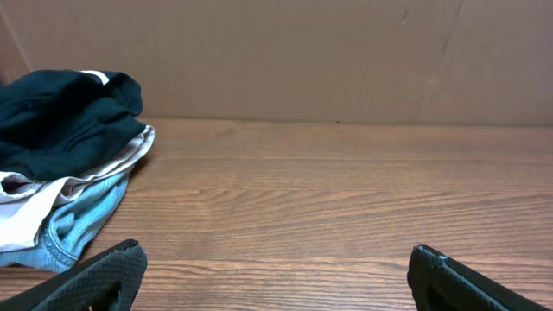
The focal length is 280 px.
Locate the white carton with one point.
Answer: No white carton in view, so I can't say.
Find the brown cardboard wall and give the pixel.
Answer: x=301, y=52
